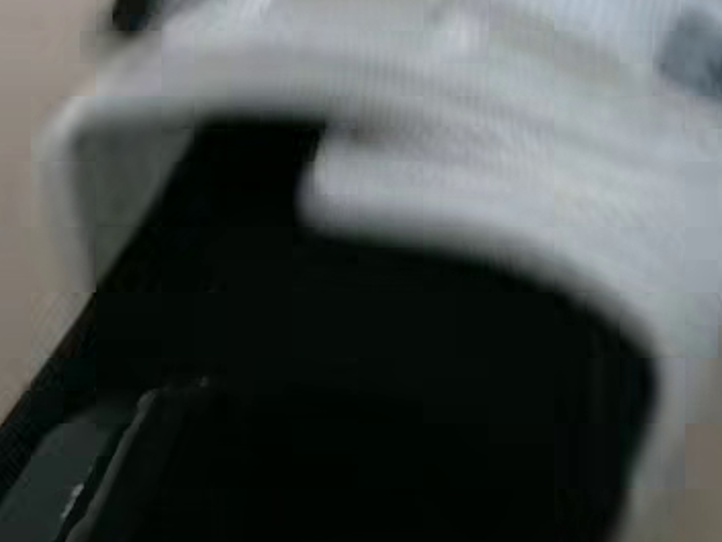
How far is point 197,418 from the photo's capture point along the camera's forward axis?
0.08m

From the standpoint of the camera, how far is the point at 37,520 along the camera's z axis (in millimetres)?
63

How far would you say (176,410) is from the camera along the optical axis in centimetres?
8.0

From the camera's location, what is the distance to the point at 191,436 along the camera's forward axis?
0.265ft
